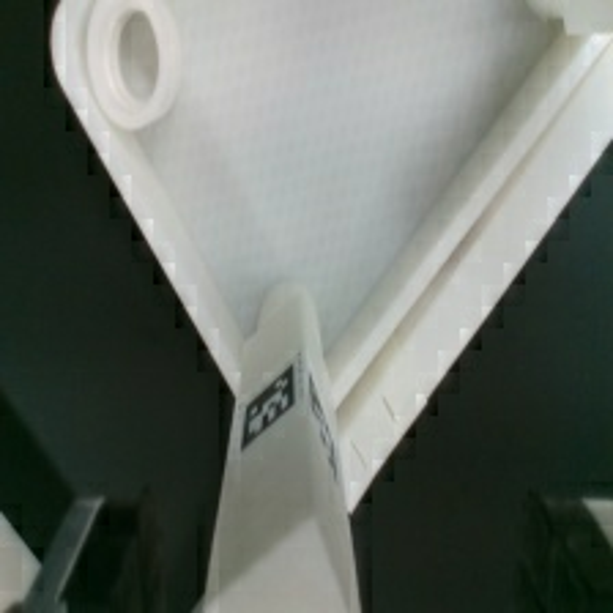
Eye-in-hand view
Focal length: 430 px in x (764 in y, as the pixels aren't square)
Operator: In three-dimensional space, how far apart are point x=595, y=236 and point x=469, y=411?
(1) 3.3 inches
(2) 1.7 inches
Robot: (1)
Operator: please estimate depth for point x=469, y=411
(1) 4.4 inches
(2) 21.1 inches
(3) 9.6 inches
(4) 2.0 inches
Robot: (3)
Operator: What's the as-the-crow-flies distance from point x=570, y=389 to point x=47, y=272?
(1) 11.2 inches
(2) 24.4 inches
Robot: (1)
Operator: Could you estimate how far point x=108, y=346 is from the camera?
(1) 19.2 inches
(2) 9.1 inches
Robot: (2)
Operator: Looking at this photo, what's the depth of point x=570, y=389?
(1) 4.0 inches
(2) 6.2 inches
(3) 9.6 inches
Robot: (3)
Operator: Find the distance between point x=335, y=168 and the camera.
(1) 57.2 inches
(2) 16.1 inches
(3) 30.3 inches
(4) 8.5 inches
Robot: (4)
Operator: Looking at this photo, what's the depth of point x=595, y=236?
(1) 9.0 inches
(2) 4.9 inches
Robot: (1)
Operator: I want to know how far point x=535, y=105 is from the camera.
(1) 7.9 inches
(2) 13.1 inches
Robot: (1)
